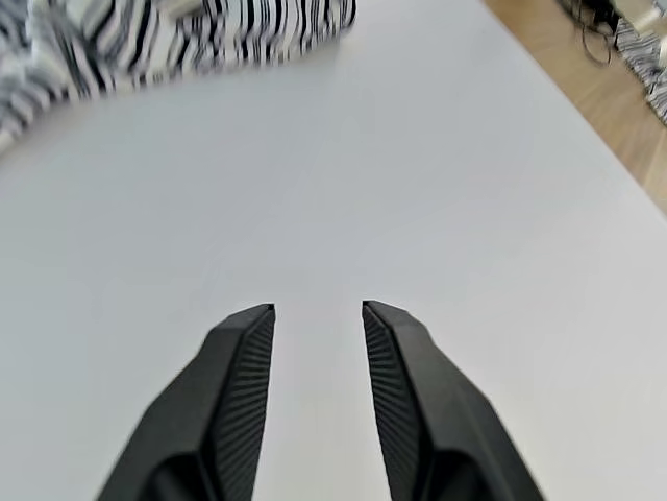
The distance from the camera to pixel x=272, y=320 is 4 in.
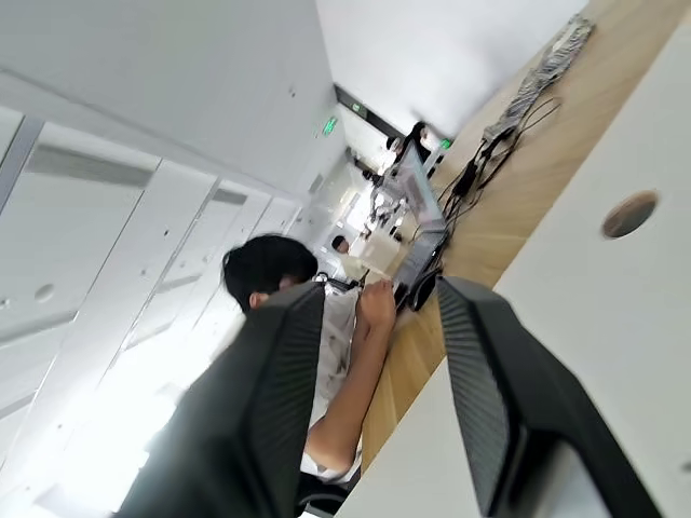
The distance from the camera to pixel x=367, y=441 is 23 in.
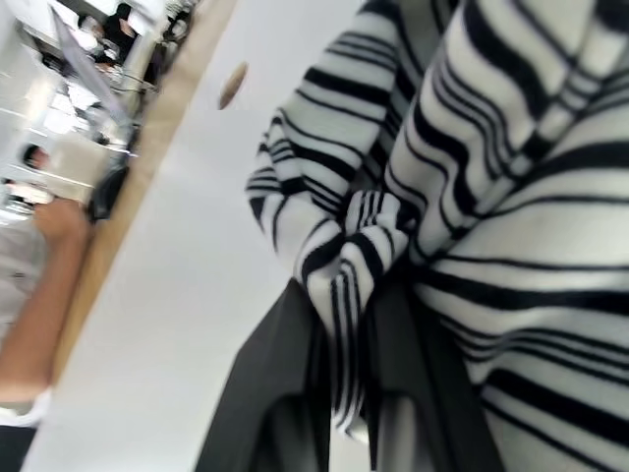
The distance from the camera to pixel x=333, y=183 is 3 in.
